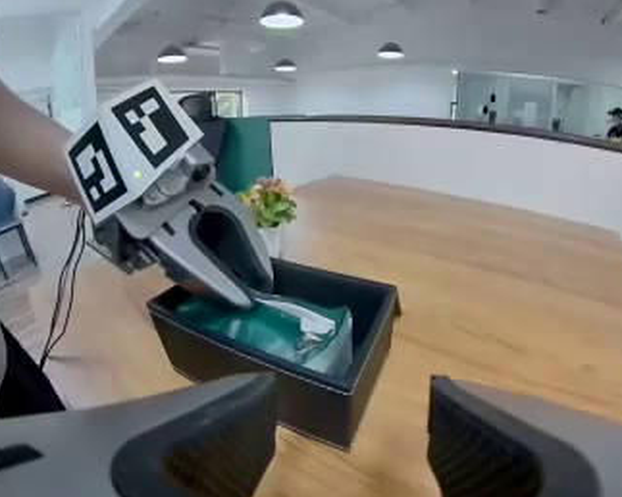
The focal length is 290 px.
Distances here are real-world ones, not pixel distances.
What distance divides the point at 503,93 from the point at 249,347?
21.419ft

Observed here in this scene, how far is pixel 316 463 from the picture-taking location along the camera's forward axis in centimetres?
21.4

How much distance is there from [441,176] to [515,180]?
241mm

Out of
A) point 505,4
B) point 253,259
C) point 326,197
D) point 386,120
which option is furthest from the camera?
point 505,4

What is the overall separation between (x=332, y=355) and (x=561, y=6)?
6.719 m

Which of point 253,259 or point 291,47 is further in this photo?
point 291,47

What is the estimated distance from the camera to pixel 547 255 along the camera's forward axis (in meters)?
0.492

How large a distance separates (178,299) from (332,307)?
0.158 m

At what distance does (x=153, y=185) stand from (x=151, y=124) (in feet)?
0.150

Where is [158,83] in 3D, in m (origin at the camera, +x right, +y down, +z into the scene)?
(-0.125, -0.128, 0.206)

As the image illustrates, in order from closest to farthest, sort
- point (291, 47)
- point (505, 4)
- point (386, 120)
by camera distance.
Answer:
1. point (386, 120)
2. point (505, 4)
3. point (291, 47)

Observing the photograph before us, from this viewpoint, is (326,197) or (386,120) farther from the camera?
(386,120)

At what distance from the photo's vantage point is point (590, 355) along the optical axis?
25.7cm

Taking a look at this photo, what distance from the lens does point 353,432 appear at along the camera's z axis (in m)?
0.220

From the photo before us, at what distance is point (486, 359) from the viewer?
0.289 metres

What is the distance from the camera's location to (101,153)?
0.585 ft

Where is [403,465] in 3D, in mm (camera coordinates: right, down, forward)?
(70, 181, 203)

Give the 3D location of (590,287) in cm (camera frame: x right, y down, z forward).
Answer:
(48.8, 7.8, 37.4)

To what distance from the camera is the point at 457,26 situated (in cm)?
418.8

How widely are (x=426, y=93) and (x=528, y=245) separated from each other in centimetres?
569.1

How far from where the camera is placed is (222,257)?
0.940 ft

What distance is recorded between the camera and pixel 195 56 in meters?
4.963

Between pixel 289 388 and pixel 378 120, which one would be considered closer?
pixel 289 388
